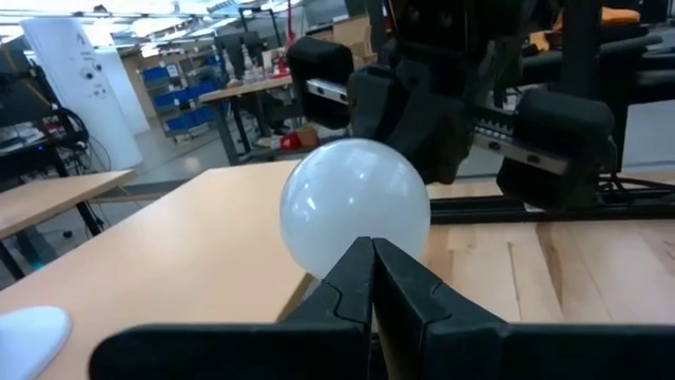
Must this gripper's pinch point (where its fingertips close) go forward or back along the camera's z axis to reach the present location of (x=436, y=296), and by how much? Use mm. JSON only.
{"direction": "back", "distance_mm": 43}

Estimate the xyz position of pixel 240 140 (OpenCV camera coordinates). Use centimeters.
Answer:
(-99.5, -52.1, 341.1)

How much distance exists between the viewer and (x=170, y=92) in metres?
5.33

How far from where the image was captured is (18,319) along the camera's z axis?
606mm

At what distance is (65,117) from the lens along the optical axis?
2026mm

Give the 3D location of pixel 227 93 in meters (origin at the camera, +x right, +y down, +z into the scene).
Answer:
(-0.858, -0.755, 2.579)

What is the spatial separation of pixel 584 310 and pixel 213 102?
2989 mm

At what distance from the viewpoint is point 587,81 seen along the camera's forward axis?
47.3 cm

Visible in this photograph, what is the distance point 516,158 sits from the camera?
7.03 inches

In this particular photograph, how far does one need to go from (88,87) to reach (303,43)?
540.5 centimetres

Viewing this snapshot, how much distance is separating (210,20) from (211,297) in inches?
220.24

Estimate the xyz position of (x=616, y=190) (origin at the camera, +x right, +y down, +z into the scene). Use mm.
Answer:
(467, -4, 572)

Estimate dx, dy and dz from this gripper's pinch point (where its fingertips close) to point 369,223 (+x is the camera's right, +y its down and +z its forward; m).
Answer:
(0.002, -0.007, 0.028)

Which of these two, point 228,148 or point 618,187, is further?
point 228,148

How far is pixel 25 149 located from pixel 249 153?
1.60 meters

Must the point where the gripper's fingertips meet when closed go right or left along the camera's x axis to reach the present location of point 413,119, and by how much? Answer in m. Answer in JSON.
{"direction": "right", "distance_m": 0.029}

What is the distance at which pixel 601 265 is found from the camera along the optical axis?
0.46 meters

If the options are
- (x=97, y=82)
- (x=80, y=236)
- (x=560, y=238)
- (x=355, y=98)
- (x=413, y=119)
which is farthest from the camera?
(x=97, y=82)

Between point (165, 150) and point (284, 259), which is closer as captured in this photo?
point (284, 259)

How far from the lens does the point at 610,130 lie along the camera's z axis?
0.15m

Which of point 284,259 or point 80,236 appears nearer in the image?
point 284,259

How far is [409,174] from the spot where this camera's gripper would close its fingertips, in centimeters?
5.5

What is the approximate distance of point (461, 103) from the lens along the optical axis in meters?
0.17

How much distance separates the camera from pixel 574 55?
0.47m

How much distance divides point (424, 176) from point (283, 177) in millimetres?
915

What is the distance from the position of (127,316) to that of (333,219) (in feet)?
1.97

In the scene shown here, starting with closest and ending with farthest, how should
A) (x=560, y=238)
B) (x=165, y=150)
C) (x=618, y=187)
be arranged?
(x=560, y=238)
(x=618, y=187)
(x=165, y=150)
